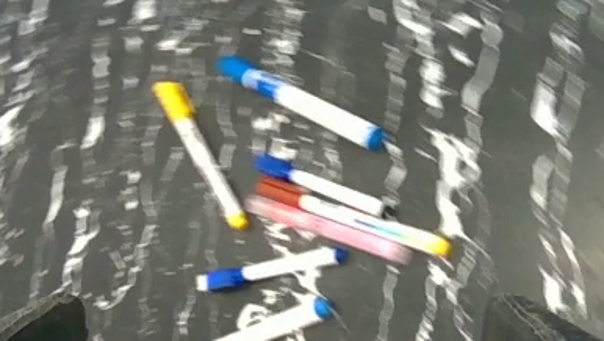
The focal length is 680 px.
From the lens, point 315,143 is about 45 cm away.
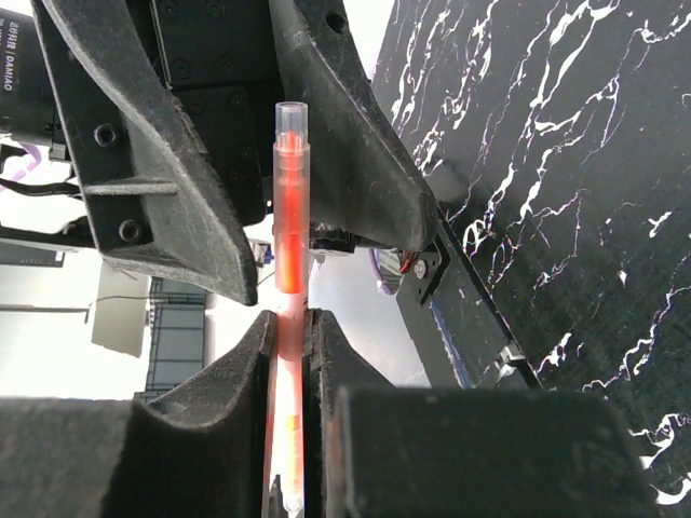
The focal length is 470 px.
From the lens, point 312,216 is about 17 cm away.
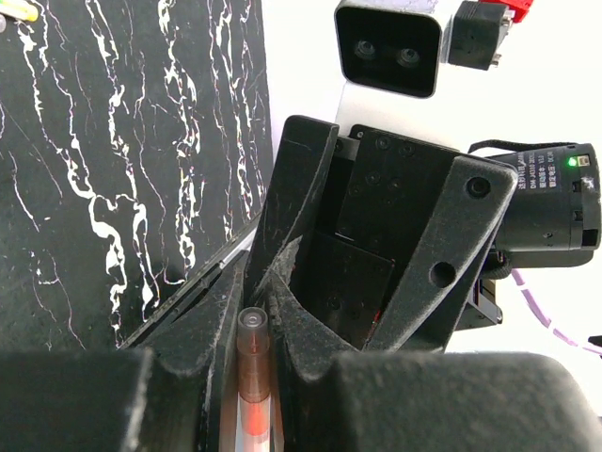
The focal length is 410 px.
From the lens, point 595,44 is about 53 cm away.
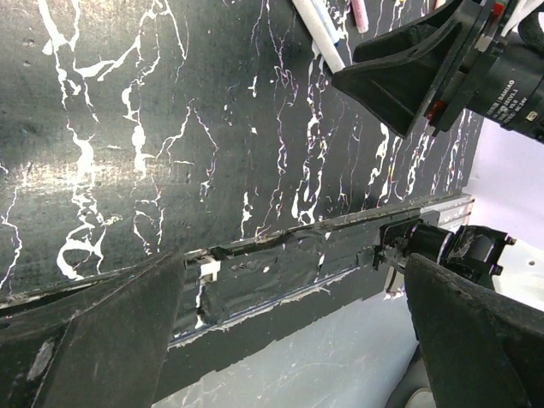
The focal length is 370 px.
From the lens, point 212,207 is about 30 cm away.
